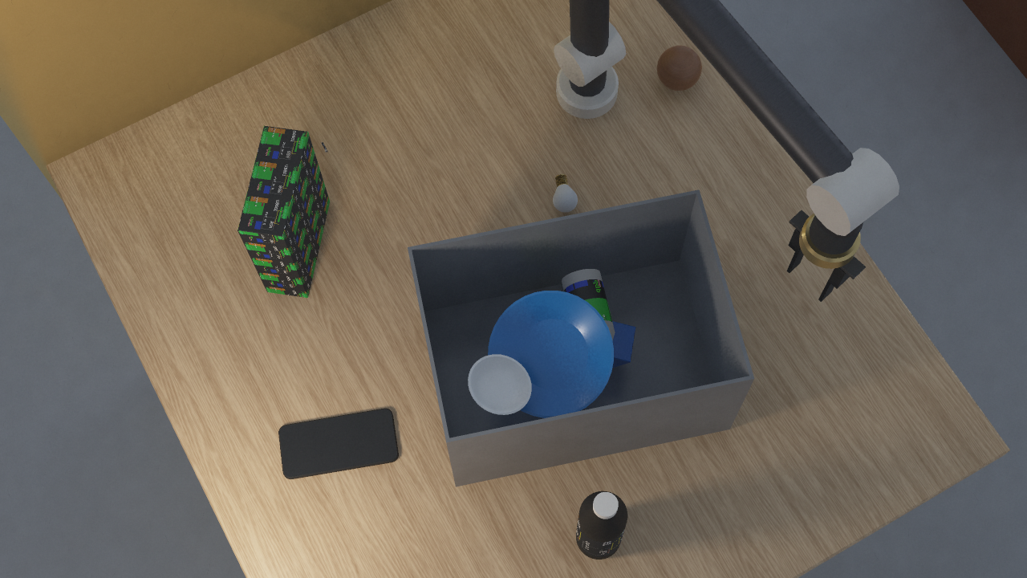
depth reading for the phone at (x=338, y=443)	6.1 feet
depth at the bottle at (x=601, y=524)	5.4 feet
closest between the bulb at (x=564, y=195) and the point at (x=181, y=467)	the bulb at (x=564, y=195)
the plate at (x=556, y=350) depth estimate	5.7 feet
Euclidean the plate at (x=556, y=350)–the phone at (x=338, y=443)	1.1 feet
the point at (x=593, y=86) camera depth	6.5 feet
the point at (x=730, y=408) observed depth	5.8 feet
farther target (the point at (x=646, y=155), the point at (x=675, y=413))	the point at (x=646, y=155)
